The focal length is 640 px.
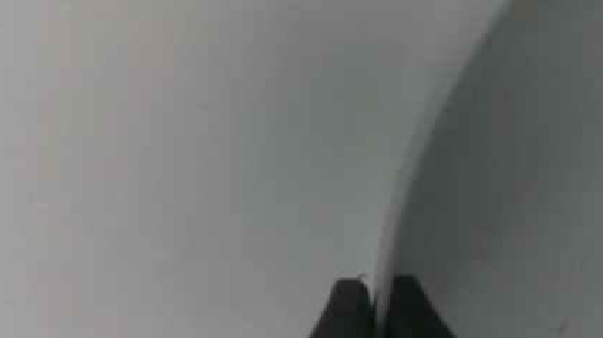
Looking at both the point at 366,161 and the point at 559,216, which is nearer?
the point at 559,216

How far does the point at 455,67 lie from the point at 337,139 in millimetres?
50

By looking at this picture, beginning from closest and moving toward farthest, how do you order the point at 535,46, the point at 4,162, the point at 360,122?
1. the point at 535,46
2. the point at 4,162
3. the point at 360,122

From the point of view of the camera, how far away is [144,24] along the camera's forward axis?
198 mm

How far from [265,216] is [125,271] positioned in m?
0.04

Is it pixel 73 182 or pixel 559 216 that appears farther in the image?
pixel 73 182

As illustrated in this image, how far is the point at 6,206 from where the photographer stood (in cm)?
19.3

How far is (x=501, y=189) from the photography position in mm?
146

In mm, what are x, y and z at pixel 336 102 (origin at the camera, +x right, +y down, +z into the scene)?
(12, -22, 213)

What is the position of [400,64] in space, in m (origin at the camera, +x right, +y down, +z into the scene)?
(0.034, -0.036, 0.218)

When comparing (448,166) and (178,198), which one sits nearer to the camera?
(448,166)

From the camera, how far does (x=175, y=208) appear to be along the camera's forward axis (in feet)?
0.67

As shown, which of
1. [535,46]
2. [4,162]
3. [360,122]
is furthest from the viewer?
[360,122]

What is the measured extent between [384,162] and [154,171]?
0.07m

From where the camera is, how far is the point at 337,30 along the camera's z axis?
213mm

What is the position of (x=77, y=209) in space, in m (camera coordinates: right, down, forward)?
(-0.065, 0.012, 0.197)

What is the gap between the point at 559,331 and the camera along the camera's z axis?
0.15 metres

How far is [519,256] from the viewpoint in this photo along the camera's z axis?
14.9 centimetres

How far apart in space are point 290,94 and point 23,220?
8.7 centimetres

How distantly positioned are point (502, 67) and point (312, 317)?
0.365 ft

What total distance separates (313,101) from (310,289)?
6.2 centimetres

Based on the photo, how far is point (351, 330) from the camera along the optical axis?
95 mm

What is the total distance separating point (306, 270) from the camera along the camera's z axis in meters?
0.21
